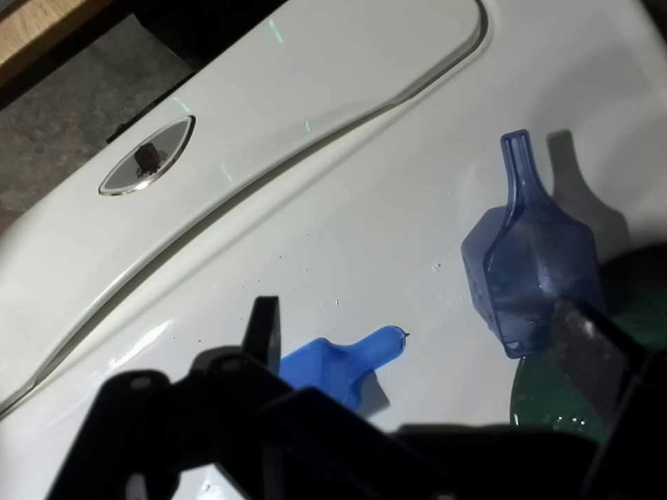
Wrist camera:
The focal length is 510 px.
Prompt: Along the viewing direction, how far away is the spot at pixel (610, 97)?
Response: 35.2 centimetres

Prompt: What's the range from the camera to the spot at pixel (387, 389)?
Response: 38.0 centimetres

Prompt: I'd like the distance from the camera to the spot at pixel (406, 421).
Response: 38.6 centimetres

